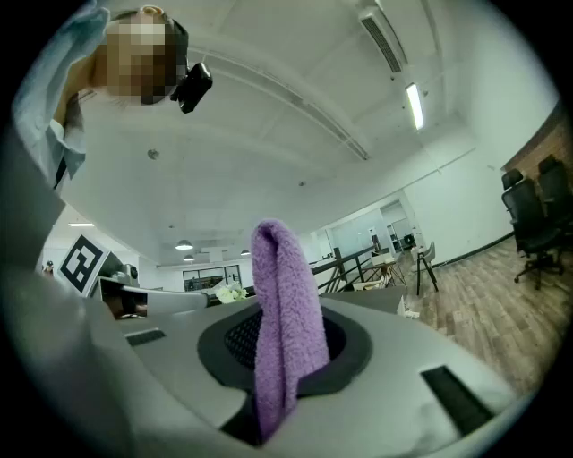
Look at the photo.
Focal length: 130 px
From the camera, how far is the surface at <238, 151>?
Around 2.58 m.
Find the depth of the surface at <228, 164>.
Around 2.83 m.
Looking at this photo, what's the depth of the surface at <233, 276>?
Around 6.99 m.
